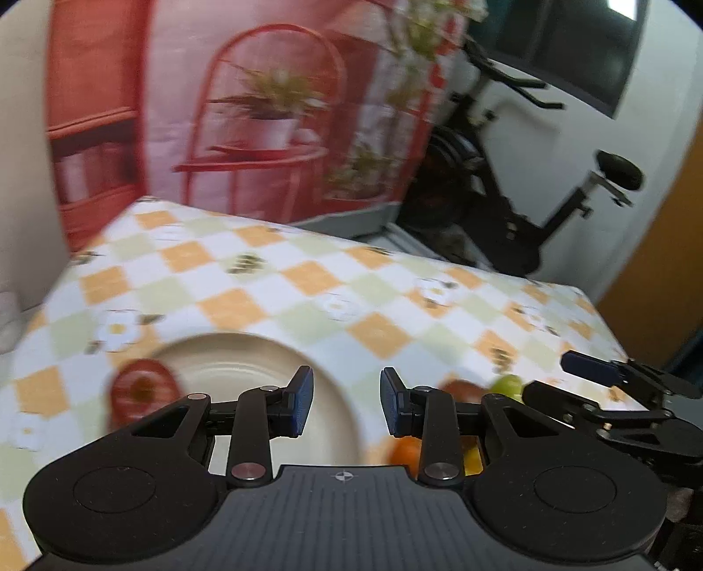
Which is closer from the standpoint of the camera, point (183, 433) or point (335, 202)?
point (183, 433)

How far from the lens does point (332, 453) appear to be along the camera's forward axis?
23.6 cm

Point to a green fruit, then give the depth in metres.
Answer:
(508, 384), 0.288 metres

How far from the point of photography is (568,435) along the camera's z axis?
6.4cm

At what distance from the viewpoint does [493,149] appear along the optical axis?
1342 mm

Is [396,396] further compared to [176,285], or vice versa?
[176,285]

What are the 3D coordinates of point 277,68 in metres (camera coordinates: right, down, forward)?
(-0.159, -0.538, 0.627)

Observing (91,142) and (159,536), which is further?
(91,142)

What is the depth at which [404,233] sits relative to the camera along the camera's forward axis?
57.38 inches

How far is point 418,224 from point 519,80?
0.82 meters

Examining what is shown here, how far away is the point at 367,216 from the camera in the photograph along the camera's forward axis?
4.266 ft

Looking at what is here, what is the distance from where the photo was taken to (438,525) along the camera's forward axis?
0.146 feet

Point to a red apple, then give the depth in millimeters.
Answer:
(141, 391), 176 millimeters

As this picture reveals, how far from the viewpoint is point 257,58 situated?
0.57m

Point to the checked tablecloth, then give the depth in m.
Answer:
(360, 281), 0.423 m

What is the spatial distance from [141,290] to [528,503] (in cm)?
37.6

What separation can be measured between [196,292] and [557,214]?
1204mm

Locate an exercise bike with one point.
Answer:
(512, 238)

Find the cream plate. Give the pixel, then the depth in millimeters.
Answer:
(246, 352), 275 millimeters

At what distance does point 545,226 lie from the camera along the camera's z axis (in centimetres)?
106.0

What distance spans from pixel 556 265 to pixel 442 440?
5.247 ft

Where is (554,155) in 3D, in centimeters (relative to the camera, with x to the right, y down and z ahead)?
(92.9, -62.7, 114.0)
